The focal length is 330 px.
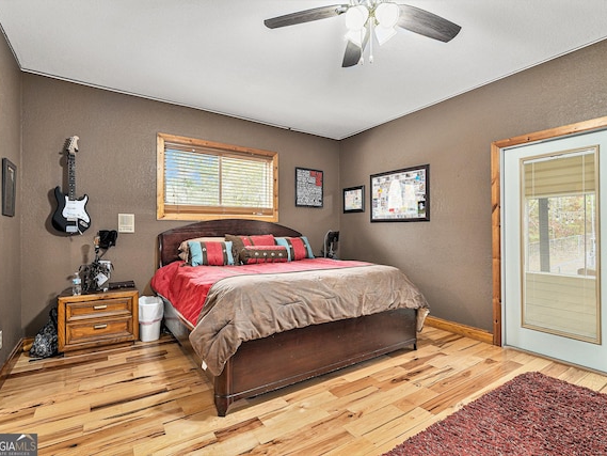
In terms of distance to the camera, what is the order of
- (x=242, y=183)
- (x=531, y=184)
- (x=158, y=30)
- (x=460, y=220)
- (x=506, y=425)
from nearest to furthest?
(x=506, y=425)
(x=158, y=30)
(x=531, y=184)
(x=460, y=220)
(x=242, y=183)

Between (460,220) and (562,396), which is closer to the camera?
(562,396)

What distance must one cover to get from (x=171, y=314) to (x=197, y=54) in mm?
2392

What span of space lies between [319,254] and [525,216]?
109 inches

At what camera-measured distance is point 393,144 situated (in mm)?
4401

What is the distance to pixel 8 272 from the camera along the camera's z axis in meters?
2.73

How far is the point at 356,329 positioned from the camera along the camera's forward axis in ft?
8.81

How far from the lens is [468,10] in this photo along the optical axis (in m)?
2.21

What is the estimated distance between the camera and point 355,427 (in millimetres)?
1929

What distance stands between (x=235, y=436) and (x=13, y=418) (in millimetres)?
1349

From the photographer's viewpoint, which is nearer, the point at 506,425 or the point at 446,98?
the point at 506,425

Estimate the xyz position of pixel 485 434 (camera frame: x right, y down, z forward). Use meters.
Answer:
(1.02, 1.14, 1.83)

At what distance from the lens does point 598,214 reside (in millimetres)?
2568

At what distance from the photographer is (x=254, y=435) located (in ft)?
6.11

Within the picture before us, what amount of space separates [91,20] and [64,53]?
691 mm

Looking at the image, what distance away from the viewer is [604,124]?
252 centimetres

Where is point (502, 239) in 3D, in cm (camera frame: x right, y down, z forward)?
(195, 11, 321)

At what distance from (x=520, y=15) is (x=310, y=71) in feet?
5.40

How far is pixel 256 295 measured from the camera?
2.21 m

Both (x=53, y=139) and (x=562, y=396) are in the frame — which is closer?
(x=562, y=396)

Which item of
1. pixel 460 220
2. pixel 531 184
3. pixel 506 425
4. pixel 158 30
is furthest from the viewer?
pixel 460 220

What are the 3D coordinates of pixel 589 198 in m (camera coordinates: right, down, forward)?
(2.30, -0.24, 2.63)

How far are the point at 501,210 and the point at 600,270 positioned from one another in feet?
2.96
